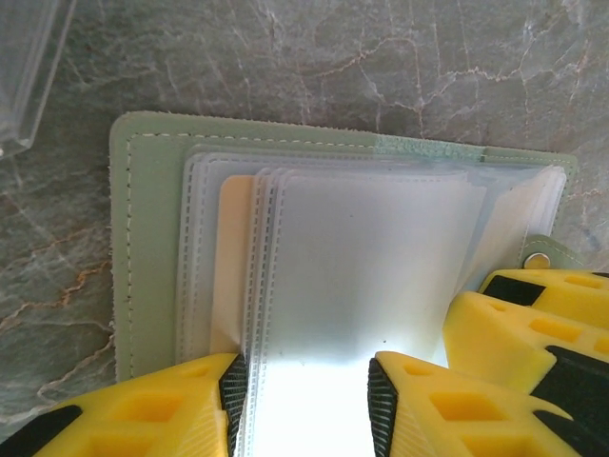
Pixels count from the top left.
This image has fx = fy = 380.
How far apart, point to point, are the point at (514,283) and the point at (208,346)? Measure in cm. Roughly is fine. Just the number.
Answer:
10
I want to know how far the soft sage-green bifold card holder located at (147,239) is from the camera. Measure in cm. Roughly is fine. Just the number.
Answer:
8
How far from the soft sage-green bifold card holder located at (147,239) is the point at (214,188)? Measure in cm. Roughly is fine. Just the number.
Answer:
2
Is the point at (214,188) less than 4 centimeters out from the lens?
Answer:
no
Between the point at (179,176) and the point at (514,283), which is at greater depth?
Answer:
point at (514,283)
